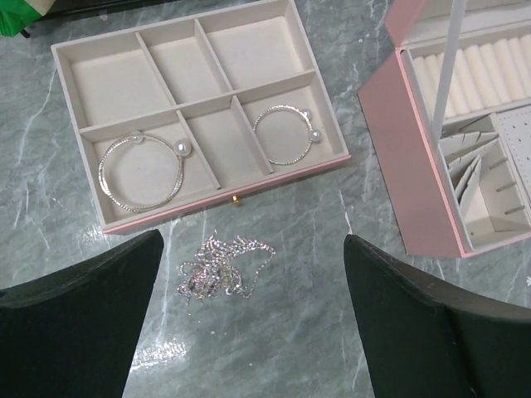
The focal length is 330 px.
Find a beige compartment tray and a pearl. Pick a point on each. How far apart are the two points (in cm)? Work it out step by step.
Beige compartment tray: at (194, 78), depth ≈ 30.8 cm
Pearl: at (183, 145), depth ≈ 29.0 cm
Gap across the image ≈ 6.8 cm
Depth gap = 30.8 − 29.0 = 1.8 cm
Distance = √(gap across the image² + depth gap²) = √(6.8² + 1.8²) = 7.0 cm
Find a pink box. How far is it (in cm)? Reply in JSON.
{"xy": [406, 120], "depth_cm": 25.8}
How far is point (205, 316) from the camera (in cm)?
28.8
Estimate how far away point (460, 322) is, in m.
0.060
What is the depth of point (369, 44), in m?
0.341
